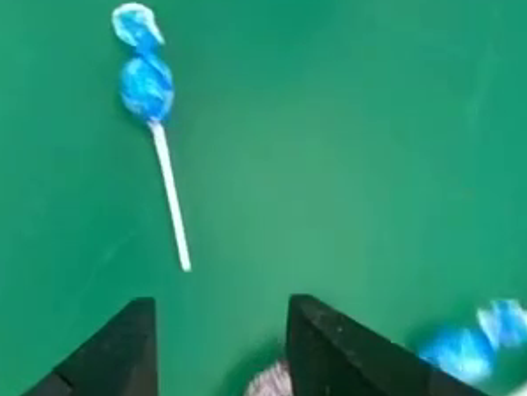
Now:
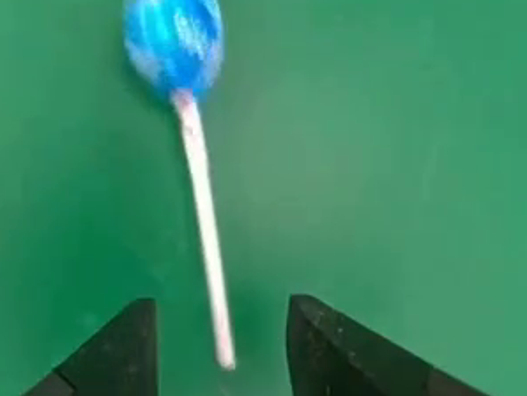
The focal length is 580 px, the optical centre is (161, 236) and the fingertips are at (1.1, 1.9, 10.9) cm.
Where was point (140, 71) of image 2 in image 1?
[130, 111]
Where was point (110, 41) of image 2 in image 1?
[111, 93]
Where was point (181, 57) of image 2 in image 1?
[151, 100]
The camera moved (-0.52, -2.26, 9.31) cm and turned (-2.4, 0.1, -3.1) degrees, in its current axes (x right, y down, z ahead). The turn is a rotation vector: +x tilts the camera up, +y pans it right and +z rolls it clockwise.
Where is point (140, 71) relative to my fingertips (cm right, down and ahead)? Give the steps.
Same point in image 1: (130, 111)
Lens distortion: small, but the point shifts too little to triangulate reliably
Depth: about 12.4 cm
Right of the camera = (x - centre x) * depth / focal length = (140 - 161) * 12.4 / 580 = -0.4 cm
Down from the camera = (y - centre y) * depth / focal length = (71 - 236) * 12.4 / 580 = -3.5 cm
From the fingertips = (right, down, depth) - fingertips = (-0.4, -3.5, 12.4) - (1.1, 1.9, 10.9) = (-1.5, -5.4, 1.5) cm
Would closing now pinch that exact spot? no
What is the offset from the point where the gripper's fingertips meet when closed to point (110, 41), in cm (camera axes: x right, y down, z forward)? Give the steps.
Same point in image 1: (111, 93)
Lens distortion: small
With the camera's turn undone = (111, 93) rotated by (2.4, -0.1, 3.1) degrees = (118, 64)
Parallax in y = 64 - 41 = 23 px
Pixels from centre = 64 - 236 = -172 px
Depth = (focal length * move down - pixels from centre * move ahead) / parallax = (580 * (-2.26) - (-172) * 9.31) / 23 = (-1310.8 - (-1601.32)) / 23 = 290.52 / 23 = 12.6 cm
Right of the camera = (x - centre x) * depth / focal length = (110 - 161) * 12.6 / 580 = -1.1 cm
Down from the camera = (y - centre y) * depth / focal length = (41 - 236) * 12.6 / 580 = -4.2 cm
From the fingertips = (right, down, depth) - fingertips = (-1.1, -4.2, 12.6) - (1.1, 1.9, 10.9) = (-2.2, -6.1, 1.7) cm
Would closing now pinch that exact spot? no
